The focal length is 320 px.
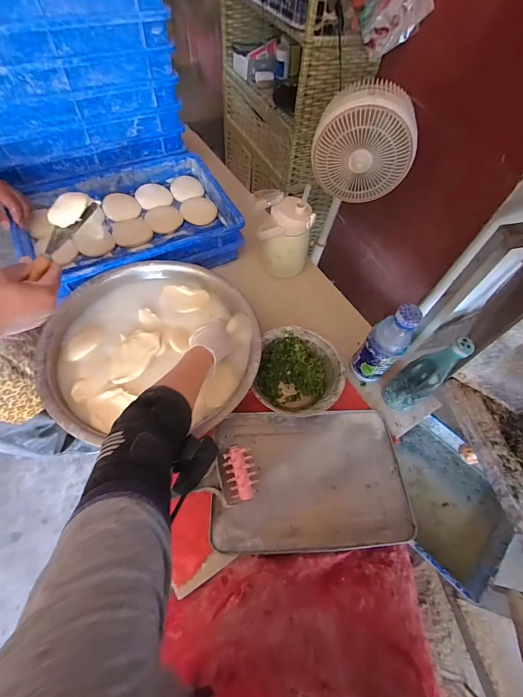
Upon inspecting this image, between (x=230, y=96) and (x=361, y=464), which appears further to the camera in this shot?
(x=230, y=96)

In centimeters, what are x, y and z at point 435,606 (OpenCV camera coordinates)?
(62.7, 92.9, 114.1)

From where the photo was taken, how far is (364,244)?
139.1 centimetres

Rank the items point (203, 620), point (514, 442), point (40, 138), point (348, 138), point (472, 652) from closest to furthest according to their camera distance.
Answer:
point (203, 620) → point (514, 442) → point (40, 138) → point (348, 138) → point (472, 652)

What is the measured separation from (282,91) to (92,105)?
71.6 cm

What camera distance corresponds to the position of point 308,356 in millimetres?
684

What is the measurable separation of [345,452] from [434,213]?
90.7 cm

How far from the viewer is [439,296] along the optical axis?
1.07 m

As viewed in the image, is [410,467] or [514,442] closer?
[514,442]

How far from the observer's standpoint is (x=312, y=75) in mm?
930

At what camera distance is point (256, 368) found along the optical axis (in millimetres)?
560

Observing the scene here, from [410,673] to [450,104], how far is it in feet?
4.24

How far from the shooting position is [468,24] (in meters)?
0.81

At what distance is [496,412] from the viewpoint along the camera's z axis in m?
0.57

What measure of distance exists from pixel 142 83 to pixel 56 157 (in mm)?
256

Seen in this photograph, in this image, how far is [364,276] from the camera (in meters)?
1.47

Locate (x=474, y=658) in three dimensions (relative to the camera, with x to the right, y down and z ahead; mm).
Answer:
(662, 967, 989)

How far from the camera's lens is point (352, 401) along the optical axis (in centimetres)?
67.0

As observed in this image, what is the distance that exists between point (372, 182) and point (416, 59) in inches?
17.61

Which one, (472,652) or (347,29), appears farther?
(472,652)

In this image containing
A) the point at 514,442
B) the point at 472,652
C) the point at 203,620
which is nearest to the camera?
the point at 203,620

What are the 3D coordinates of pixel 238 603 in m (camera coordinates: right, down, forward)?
(-0.032, 0.364, 0.453)

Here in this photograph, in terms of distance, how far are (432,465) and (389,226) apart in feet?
2.93
